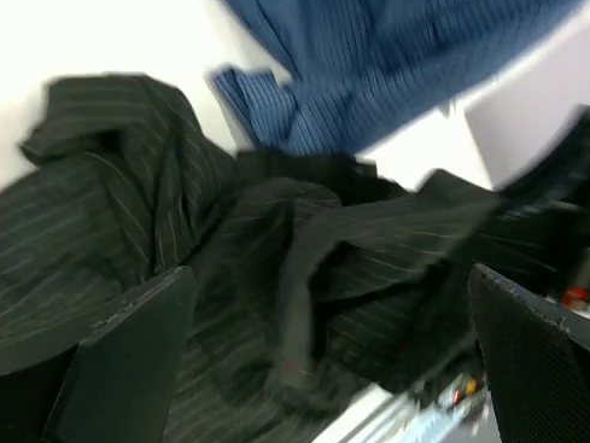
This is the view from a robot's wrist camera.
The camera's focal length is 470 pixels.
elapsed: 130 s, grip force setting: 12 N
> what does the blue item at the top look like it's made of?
It looks like a soft woven or knitted fabric.
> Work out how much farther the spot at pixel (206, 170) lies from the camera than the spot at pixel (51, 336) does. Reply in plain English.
Depth difference is 13.2 in.
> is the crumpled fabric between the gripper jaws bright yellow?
No, it's black or very dark.
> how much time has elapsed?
130 s have elapsed.
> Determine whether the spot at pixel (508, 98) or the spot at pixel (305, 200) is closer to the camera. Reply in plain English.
The closer one is the spot at pixel (305, 200).
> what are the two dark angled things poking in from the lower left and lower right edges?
They are the gripper's fingers.
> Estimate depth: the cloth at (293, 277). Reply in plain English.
Somewhere near 12.1 in.
